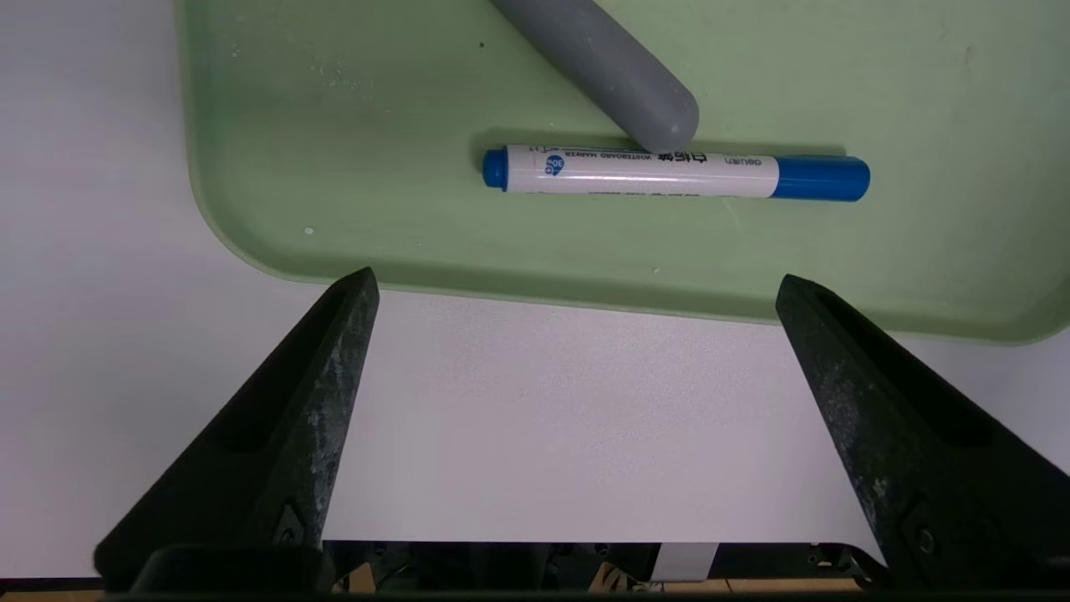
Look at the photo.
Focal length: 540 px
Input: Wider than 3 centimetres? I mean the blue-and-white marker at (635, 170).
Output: no
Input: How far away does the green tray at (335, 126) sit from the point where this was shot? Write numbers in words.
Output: eighteen centimetres
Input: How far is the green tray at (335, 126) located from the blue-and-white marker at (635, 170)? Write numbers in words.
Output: ten centimetres
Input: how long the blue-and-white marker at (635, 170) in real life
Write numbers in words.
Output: fifteen centimetres
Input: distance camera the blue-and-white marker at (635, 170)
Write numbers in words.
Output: nineteen centimetres
